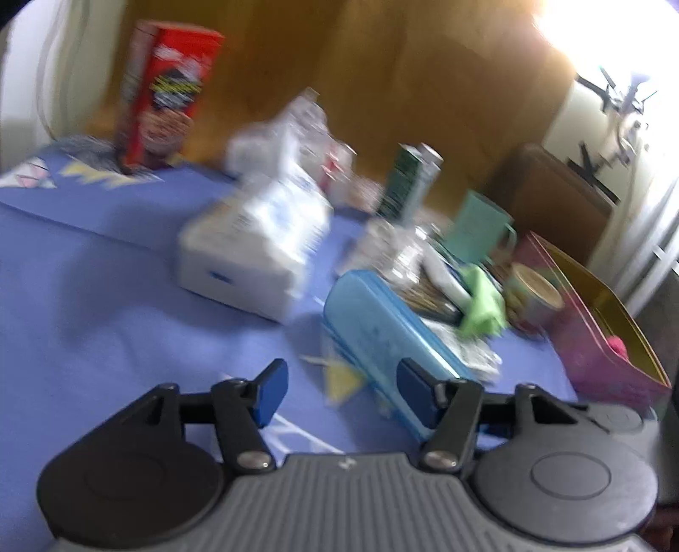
Input: Who's farther from the camera here, the red box at (169, 88) or the round can at (534, 301)? Format: JSON
Output: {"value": "round can"}
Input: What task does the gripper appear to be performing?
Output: The gripper appears to be reaching for, or handling, a blue object on a cluttered table.
Input: Give the 3D distance separating the round can at (534, 301) and the red box at (169, 88). (in cm) Format: JSON
Output: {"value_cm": 47.3}
Input: Find the distance between the spot at pixel (425, 123) and the camera. (in cm) Format: JSON
Output: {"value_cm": 42.3}
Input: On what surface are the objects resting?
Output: A table with a blue covering
Input: Need depth of the spot at pixel (183, 43) from the camera. (in cm) Format: JSON
Output: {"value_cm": 21.0}
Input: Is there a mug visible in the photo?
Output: Yes, a green mug is visible among the items towards the right.
